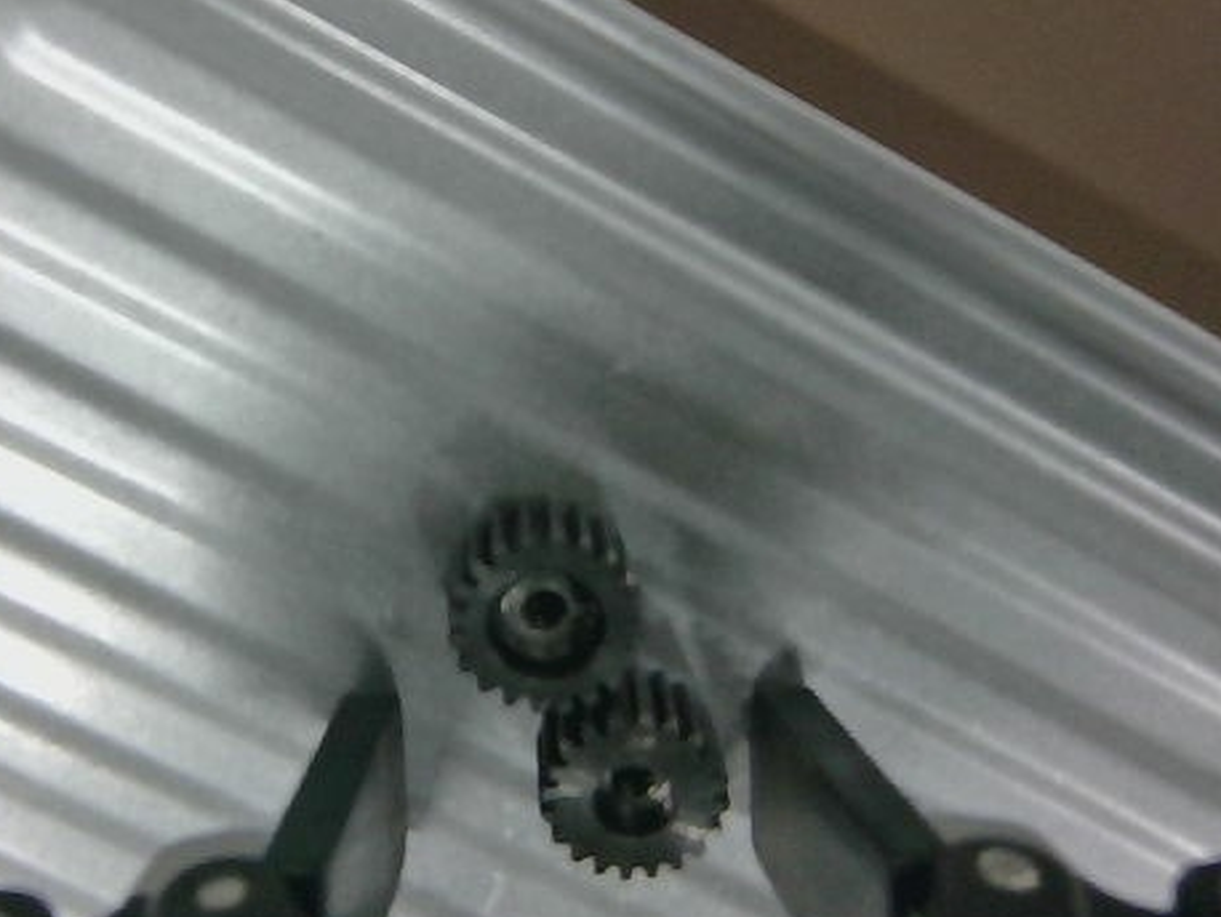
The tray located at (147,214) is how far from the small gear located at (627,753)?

8.0 cm.

